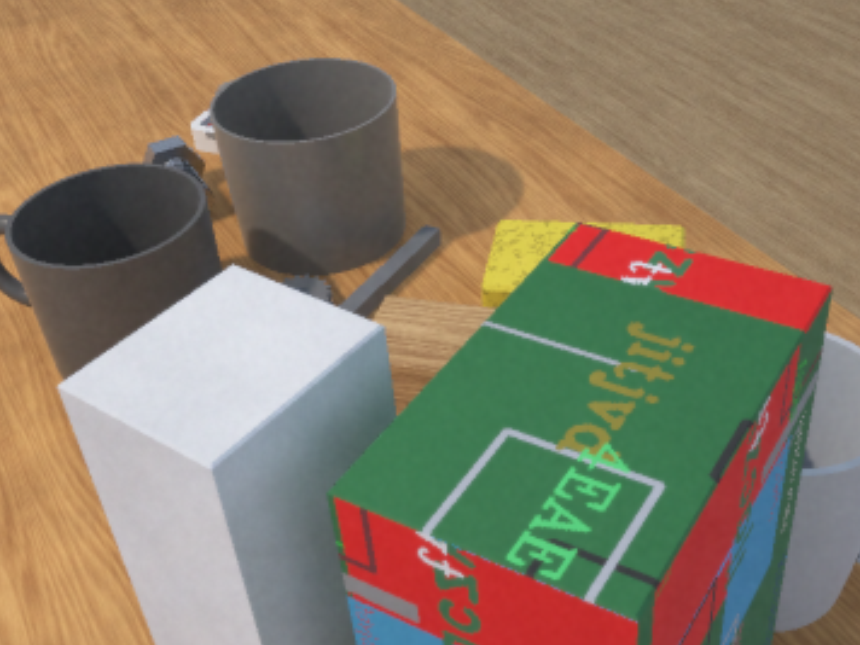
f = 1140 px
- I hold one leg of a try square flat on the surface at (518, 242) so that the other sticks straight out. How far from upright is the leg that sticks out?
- 0°.
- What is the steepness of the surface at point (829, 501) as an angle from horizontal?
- 88°.
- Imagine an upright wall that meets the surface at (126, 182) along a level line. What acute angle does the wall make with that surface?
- 0°.
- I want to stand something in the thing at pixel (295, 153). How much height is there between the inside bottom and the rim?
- 3 inches.
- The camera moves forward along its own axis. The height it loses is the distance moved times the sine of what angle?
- 37°.
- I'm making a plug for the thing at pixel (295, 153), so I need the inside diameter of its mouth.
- 4 inches.
